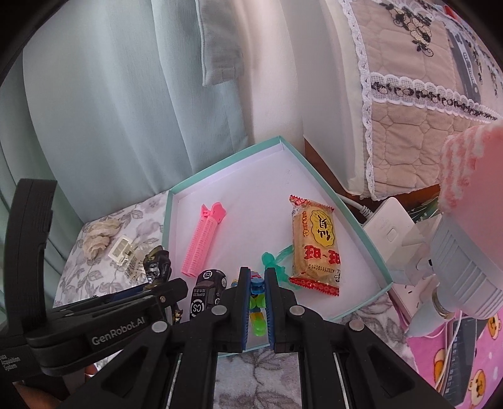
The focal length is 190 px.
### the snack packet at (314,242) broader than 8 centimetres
Nope

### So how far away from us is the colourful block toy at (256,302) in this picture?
12.0 centimetres

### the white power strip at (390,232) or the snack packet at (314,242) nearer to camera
The snack packet

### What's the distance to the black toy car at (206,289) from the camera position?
18.5 centimetres

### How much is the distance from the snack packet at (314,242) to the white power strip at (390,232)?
12.3 centimetres

